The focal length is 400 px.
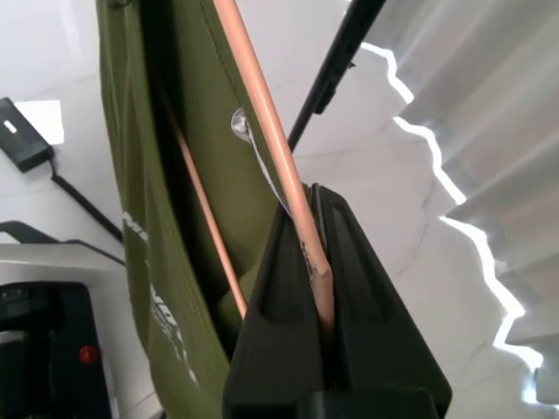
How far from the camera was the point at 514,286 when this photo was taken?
3.912ft

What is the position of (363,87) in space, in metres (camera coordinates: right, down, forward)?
(0.316, -0.461, 1.496)

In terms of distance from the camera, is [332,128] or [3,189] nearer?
[3,189]

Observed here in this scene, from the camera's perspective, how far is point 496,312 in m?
1.22

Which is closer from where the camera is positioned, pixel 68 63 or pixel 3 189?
pixel 3 189

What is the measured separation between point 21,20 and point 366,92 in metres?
1.21

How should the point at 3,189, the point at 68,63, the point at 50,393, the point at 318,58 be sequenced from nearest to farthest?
1. the point at 50,393
2. the point at 3,189
3. the point at 68,63
4. the point at 318,58

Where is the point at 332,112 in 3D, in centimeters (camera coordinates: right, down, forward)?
(18.9, -34.8, 141.3)

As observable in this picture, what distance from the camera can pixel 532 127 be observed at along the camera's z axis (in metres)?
1.07

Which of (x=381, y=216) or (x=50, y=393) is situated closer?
(x=50, y=393)

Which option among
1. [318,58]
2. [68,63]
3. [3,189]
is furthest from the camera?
[318,58]

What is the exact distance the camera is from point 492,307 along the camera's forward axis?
1221mm

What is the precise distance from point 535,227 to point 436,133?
462 mm

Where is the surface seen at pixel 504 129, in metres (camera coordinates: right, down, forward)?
(0.656, -0.233, 1.149)

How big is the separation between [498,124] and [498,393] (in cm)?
77.4

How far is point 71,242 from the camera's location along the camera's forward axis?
2.601 ft

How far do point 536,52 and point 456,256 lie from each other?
2.041ft

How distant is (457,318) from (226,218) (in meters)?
1.19

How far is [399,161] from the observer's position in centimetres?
138.6

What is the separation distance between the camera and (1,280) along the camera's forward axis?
2.334ft

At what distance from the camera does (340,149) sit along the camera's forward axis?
1.35 m

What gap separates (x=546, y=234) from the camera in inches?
42.46

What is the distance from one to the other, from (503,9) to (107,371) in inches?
50.37
